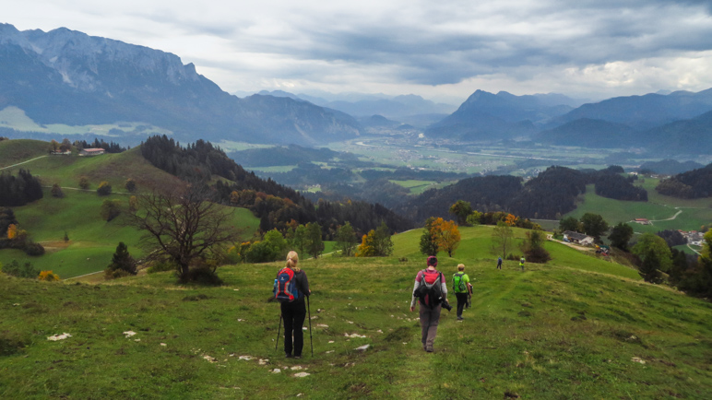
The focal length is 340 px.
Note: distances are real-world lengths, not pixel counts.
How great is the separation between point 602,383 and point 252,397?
994 cm

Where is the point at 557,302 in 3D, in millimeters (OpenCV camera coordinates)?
(14613, 7457, 24906)

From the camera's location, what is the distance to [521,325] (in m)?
18.5

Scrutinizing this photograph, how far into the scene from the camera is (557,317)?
21453 millimetres

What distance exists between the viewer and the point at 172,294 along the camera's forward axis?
73.8 feet

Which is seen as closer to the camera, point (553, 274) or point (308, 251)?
point (553, 274)

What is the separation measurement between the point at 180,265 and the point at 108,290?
6615 mm

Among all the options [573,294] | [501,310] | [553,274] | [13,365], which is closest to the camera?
[13,365]

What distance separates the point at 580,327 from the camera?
17734 mm

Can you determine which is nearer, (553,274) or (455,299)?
(455,299)

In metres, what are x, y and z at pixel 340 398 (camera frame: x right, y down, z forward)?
(-0.39, 5.12, 8.84)

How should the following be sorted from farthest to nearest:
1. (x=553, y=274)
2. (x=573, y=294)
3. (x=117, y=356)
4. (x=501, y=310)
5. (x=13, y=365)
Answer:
(x=553, y=274)
(x=573, y=294)
(x=501, y=310)
(x=117, y=356)
(x=13, y=365)

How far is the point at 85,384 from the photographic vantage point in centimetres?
862

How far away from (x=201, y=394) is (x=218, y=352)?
4.32 meters

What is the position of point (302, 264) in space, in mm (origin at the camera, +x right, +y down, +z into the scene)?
(-6581, 8069, 42625)

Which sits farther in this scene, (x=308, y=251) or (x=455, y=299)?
(x=308, y=251)

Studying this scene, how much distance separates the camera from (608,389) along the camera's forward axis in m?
9.47

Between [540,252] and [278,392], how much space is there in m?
62.0

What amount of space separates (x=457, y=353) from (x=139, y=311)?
15.2 m

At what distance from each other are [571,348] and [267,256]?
2346 inches

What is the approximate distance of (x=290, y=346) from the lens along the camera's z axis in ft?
44.1

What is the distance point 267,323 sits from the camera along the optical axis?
17953 mm

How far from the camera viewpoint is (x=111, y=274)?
37531 millimetres
